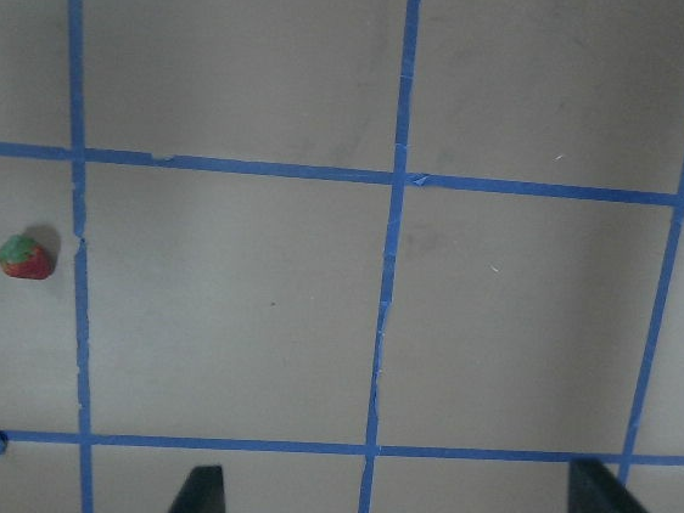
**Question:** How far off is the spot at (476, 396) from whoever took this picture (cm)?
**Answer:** About 48.5 cm.

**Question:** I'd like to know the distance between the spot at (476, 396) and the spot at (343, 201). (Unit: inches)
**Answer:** Approximately 8.1 in.

